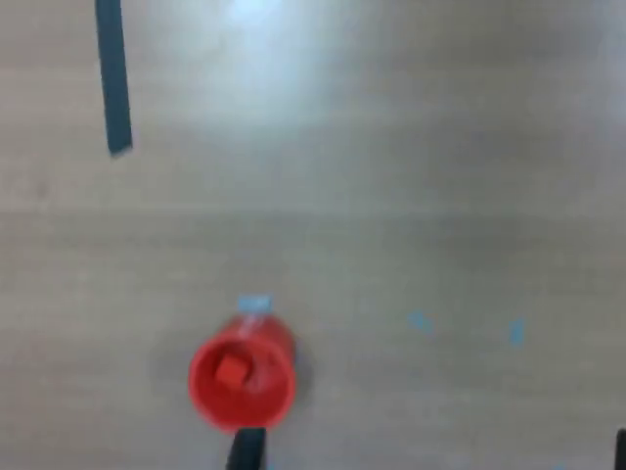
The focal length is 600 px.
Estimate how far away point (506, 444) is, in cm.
60.2
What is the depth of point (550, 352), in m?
0.577
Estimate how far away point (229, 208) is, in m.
0.566
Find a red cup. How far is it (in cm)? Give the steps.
Position in the image: (242, 372)
Edges: (189, 374), (295, 374)
Size in pixels = 295 - 189 = 106 px
Physical size ≈ 9.4 cm
Depth = focal length * physical size / size in pixels = 600 * 9.4 / 106 = 53.2 cm
